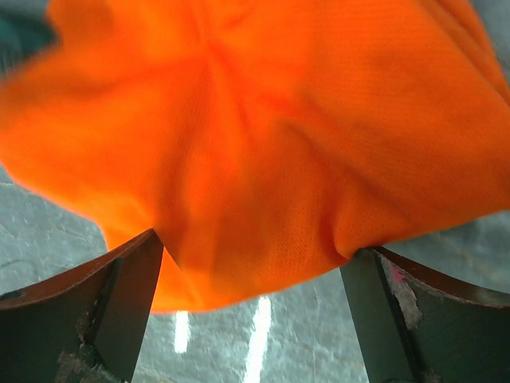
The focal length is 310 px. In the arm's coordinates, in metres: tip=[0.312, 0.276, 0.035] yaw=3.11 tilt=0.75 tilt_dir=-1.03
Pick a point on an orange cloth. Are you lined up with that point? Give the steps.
Orange cloth: pixel (284, 136)
Spot straight below the gripper: (249, 235)
Gap right in the picture ≈ 0.020 m
Gap up in the picture ≈ 0.048 m
Picture right, in the arm's axes = (cos(yaw), sin(yaw)) = (cos(3.11), sin(3.11)) = (-1.000, 0.032)
Picture up, in the arm's axes = (-sin(yaw), cos(yaw)) = (-0.032, -1.000)
Move = gap right · picture right + gap up · picture up = 0.020 · (-1.000, 0.032) + 0.048 · (-0.032, -1.000) = (-0.022, -0.047) m
Target = tip + move = (0.312, 0.276) + (-0.022, -0.047) = (0.290, 0.229) m
Length of the move = √((-0.022)² + (-0.047)²) = 0.052 m
Lined up (within 0.02 m)? 0.052 ≥ 0.02, so no
